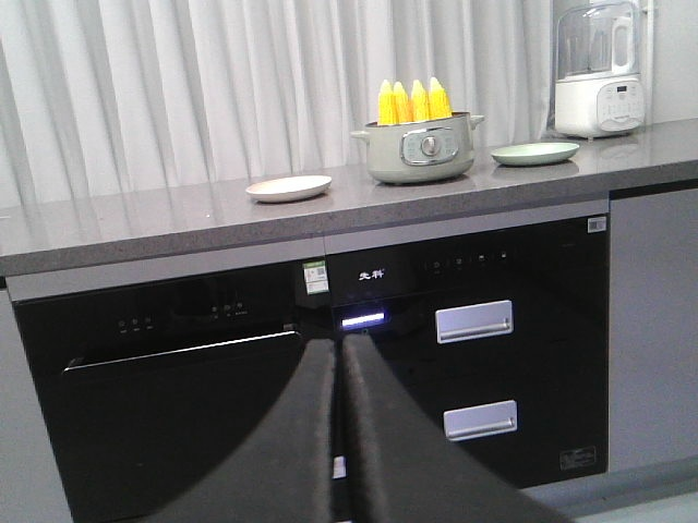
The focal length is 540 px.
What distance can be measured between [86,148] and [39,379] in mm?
809

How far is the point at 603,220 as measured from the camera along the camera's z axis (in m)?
1.100

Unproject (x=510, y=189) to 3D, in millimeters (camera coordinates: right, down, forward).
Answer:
(349, -102, 1077)

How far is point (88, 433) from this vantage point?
112.5 cm

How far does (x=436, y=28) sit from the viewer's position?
1.687 m

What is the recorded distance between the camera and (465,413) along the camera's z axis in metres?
1.169

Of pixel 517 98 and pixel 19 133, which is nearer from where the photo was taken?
pixel 19 133

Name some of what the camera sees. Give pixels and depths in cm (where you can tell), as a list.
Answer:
- pot [420,151]: 120.6 cm
- grey table [163,217]

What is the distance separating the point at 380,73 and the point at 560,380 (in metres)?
1.023

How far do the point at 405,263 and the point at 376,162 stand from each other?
286 millimetres

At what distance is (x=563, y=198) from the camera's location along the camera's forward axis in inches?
42.31

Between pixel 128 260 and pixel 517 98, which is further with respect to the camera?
pixel 517 98

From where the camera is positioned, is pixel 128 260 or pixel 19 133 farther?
pixel 19 133

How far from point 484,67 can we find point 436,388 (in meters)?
1.084

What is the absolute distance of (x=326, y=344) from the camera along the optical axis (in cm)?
11.4

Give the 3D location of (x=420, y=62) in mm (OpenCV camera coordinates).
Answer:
(269, -555, 1699)

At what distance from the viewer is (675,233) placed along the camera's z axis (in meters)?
1.133

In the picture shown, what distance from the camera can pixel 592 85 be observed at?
57.79 inches
